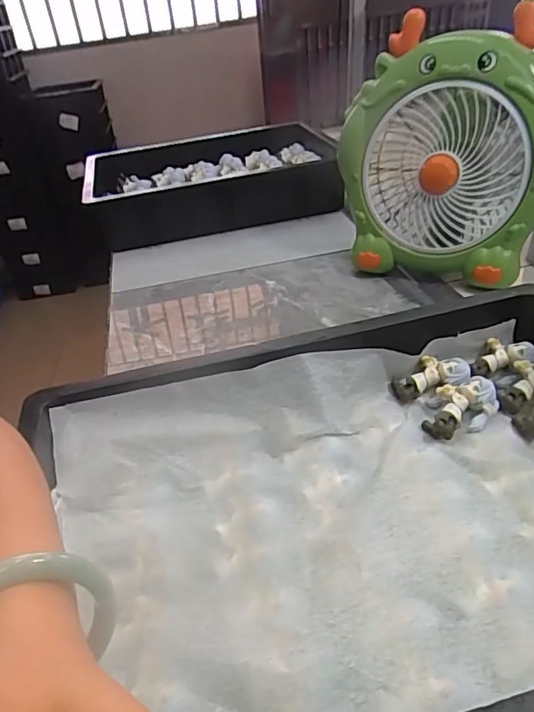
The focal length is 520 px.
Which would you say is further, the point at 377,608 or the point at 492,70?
the point at 492,70

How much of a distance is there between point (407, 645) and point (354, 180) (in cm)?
53.6

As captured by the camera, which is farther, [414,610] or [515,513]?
[515,513]

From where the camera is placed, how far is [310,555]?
320 mm

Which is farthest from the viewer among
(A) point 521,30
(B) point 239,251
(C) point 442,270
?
(B) point 239,251

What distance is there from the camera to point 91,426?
39.2cm

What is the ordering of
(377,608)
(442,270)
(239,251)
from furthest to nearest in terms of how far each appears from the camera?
1. (239,251)
2. (442,270)
3. (377,608)

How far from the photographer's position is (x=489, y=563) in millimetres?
310

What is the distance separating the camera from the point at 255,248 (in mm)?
819

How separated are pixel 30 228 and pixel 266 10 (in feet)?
4.400

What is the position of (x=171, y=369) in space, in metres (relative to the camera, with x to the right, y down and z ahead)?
(-0.076, 0.012, 0.408)

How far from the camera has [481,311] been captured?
44.7 centimetres

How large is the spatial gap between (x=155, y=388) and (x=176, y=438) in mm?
44

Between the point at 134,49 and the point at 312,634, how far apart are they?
99.60 inches

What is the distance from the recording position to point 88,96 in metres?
2.123

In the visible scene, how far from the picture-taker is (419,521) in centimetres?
32.9

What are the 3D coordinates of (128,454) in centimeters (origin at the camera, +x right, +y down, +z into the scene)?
(-10.4, 7.5, 38.4)

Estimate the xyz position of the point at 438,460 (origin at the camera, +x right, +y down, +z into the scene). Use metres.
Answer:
(0.124, 0.077, 0.375)

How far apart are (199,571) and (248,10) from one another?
2704 mm

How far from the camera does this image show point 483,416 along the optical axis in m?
0.406

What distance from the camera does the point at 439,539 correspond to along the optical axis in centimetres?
32.1

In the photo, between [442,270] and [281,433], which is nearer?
[281,433]

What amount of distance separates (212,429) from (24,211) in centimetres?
227.7
